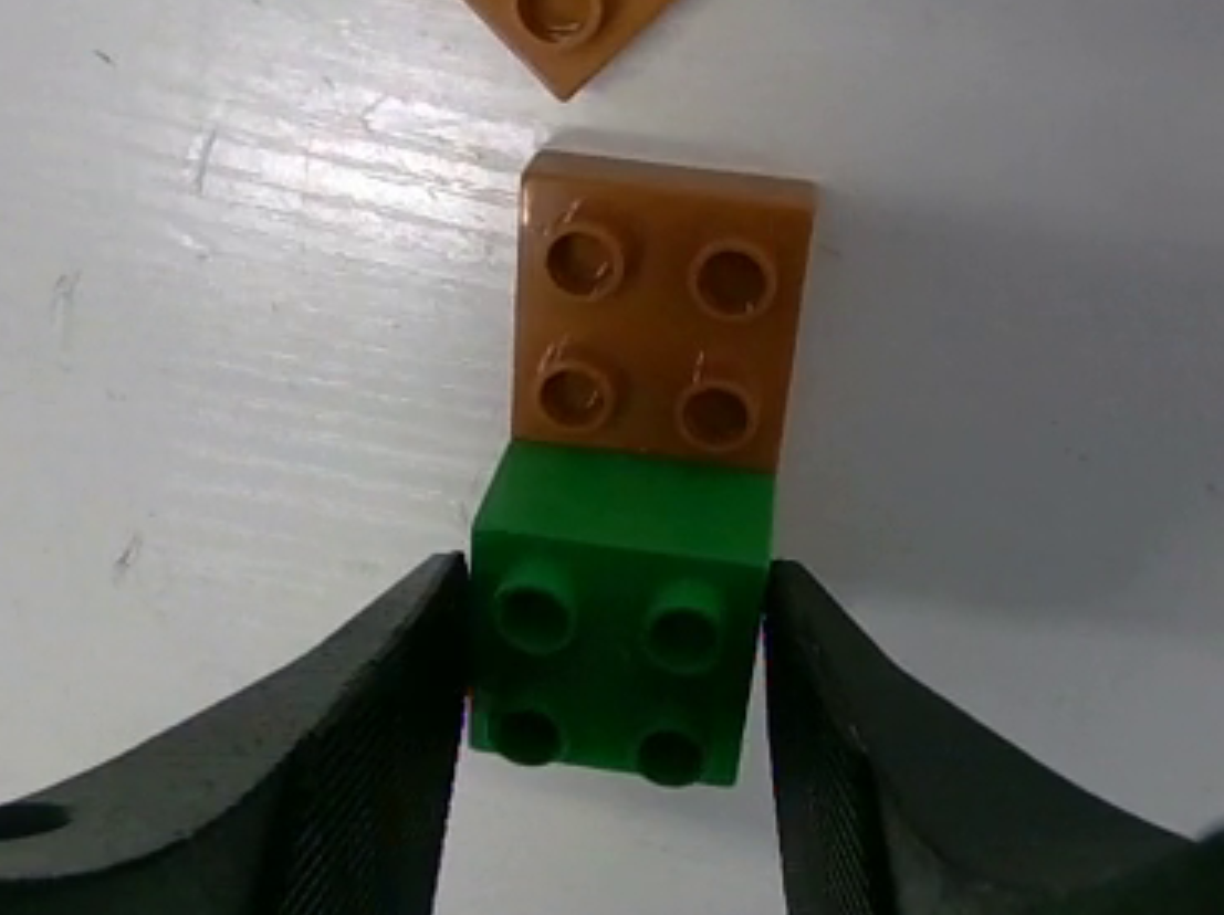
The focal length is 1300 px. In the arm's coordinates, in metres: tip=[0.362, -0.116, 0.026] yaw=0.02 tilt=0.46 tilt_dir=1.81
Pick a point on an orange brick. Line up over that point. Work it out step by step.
Orange brick: pixel (661, 273)
Going straight down, the gripper lands at: (610, 583)
Offset right in the image: about 0.005 m
Offset up in the image: about 0.036 m
Image right, in the arm's axes = (cos(yaw), sin(yaw)) = (cos(0.02), sin(0.02)) = (1.000, 0.020)
Image up, in the arm's axes = (-sin(yaw), cos(yaw)) = (-0.020, 1.000)
Move = offset right * image right + offset up * image up = 0.005 * (1.000, 0.020) + 0.036 * (-0.020, 1.000) = (0.004, 0.036) m
New position = tip + move = (0.362, -0.116) + (0.004, 0.036) = (0.366, -0.080) m
Length of the move = sqrt(0.004^2 + 0.036^2) = 0.036 m
Lined up to begin with (within 0.02 m)? 0.036 >= 0.02, so no
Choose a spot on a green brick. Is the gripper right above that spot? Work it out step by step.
Green brick: pixel (618, 561)
Going straight down, the gripper lands at: (610, 583)
Offset right in the image: about 0.002 m
Offset up in the image: about 0.011 m
Image right, in the arm's axes = (cos(yaw), sin(yaw)) = (cos(0.02), sin(0.02)) = (1.000, 0.020)
Image up, in the arm's axes = (-sin(yaw), cos(yaw)) = (-0.020, 1.000)
Move = offset right * image right + offset up * image up = 0.002 * (1.000, 0.020) + 0.011 * (-0.020, 1.000) = (0.002, 0.011) m
New position = tip + move = (0.362, -0.116) + (0.002, 0.011) = (0.364, -0.105) m
Length of the move = sqrt(0.002^2 + 0.011^2) = 0.011 m
Lined up (within 0.02 m)? 0.011 < 0.02, so yes
